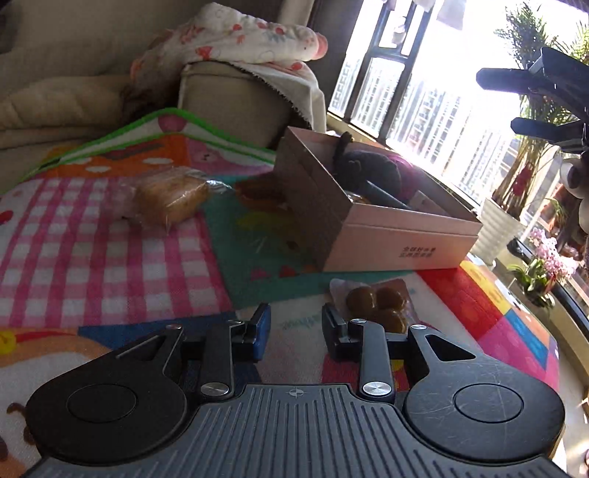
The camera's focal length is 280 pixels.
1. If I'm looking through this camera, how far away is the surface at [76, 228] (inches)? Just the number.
7.2
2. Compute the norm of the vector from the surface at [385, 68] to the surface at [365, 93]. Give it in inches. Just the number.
16.7
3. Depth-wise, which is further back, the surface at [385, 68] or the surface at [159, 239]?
surface at [385, 68]
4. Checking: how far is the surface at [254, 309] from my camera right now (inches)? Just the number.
7.2
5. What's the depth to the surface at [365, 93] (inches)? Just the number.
111.6
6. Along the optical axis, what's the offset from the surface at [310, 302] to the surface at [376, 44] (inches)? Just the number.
88.7
